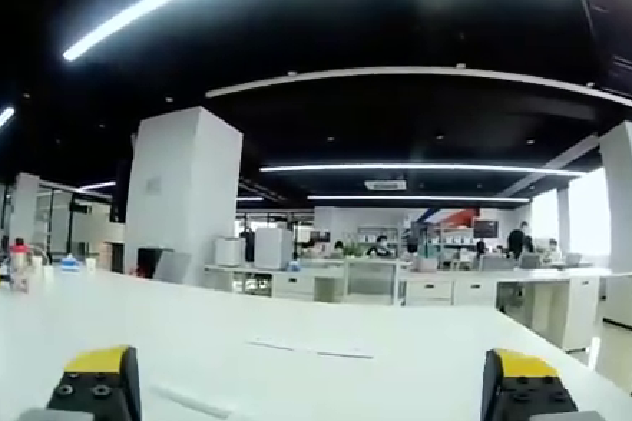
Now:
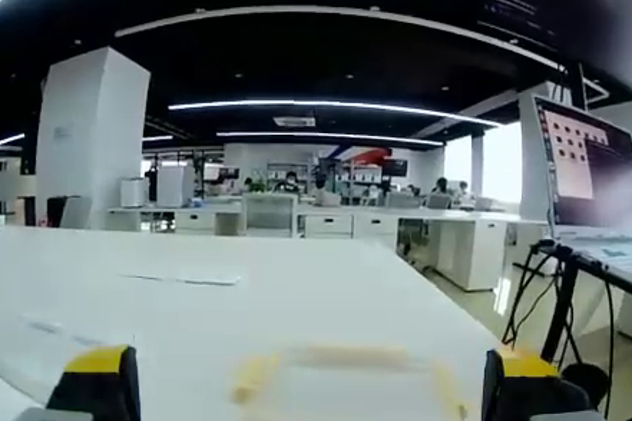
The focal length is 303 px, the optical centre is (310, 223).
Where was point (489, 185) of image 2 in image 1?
[575, 239]
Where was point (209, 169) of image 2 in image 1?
[301, 232]
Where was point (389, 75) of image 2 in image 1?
[476, 133]
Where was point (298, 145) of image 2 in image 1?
[388, 208]
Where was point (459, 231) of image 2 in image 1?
[553, 290]
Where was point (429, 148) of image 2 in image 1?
[516, 205]
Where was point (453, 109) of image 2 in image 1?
[539, 163]
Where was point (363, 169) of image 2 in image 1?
[453, 232]
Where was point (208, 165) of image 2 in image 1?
[300, 228]
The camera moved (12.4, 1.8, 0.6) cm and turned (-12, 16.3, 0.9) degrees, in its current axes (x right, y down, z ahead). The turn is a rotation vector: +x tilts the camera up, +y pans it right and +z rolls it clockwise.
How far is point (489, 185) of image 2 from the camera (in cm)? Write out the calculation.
Match in image 1: (575, 239)
Lens distortion: too large to triangulate
Depth ≈ 527.4 cm
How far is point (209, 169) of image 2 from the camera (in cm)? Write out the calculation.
Match in image 1: (301, 232)
Lens distortion: small
Corrected for the turn = (301, 232) rotated by (12, -16.3, -0.9) degrees = (210, 167)
Disparity in y = 167 - 169 = -2 px, too small to triangulate
Depth ≈ 523.2 cm
